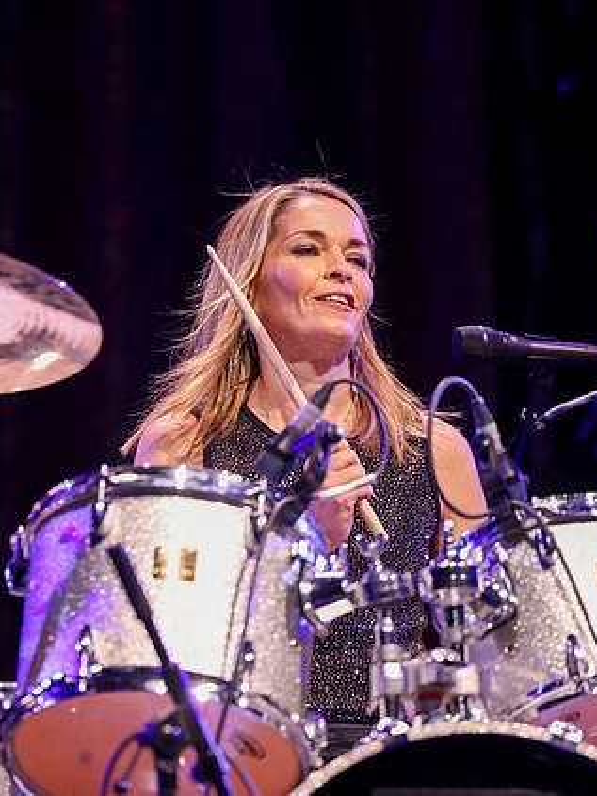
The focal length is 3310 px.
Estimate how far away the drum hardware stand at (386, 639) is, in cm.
498.0
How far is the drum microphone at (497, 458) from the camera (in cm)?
517.2
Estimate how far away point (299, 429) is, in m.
5.00
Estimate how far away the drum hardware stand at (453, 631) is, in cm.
503.5
